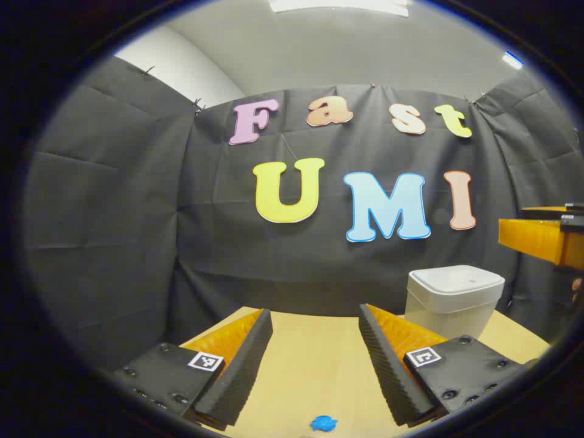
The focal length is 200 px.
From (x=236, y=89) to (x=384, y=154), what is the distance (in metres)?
1.906

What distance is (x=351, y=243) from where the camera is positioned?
2.729ft

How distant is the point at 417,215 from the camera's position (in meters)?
0.769

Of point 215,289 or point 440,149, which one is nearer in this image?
point 440,149

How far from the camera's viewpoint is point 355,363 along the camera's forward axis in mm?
396

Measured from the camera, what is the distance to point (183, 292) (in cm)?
97.1

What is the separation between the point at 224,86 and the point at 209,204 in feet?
5.104

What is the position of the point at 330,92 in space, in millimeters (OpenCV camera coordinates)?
(218, -895, 954)

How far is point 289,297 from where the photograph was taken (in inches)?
34.15

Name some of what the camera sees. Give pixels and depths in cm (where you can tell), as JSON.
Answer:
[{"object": "small blue crumpled paper", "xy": [323, 423]}, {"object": "wooden table", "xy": [311, 365], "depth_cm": 41.2}, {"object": "white desktop bin", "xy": [454, 298], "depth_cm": 26.0}]

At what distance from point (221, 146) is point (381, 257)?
1126mm

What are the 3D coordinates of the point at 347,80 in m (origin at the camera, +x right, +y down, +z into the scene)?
(0.503, -1.560, 1.395)

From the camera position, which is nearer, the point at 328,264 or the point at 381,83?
the point at 328,264

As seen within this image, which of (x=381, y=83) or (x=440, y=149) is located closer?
(x=440, y=149)

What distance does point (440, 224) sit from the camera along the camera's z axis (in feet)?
2.357

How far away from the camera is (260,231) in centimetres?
93.7

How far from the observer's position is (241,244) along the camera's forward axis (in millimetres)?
955

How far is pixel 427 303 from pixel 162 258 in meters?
1.184
